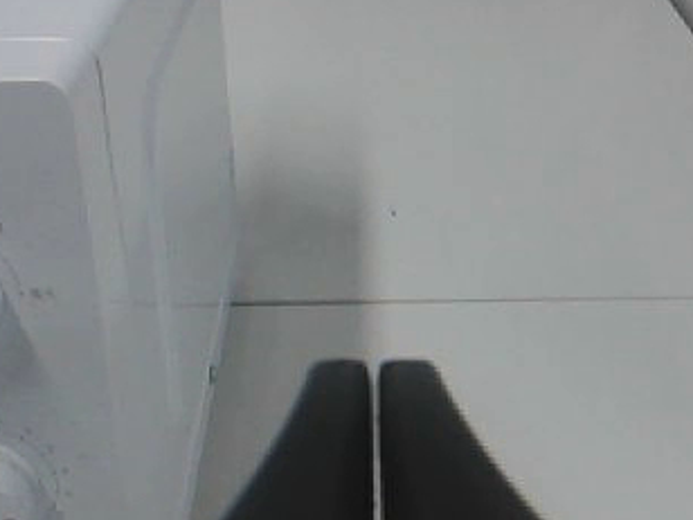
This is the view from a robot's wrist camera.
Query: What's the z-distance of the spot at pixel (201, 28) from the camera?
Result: 49.0 centimeters
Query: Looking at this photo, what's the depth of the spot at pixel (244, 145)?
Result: 75.2 centimeters
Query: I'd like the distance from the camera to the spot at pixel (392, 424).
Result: 10.5 centimeters
